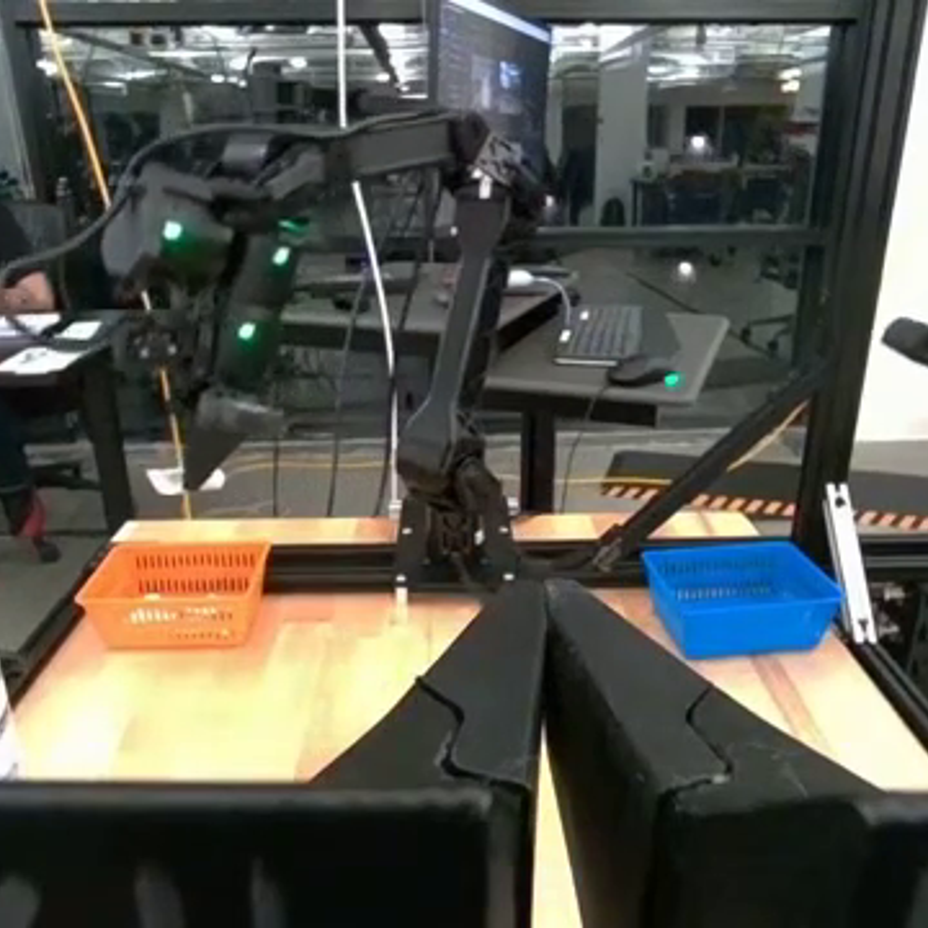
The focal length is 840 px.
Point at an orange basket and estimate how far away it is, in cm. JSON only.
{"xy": [153, 576], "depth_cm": 82.4}
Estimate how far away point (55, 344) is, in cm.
201.1
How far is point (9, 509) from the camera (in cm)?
239.1
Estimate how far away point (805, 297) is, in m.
3.511
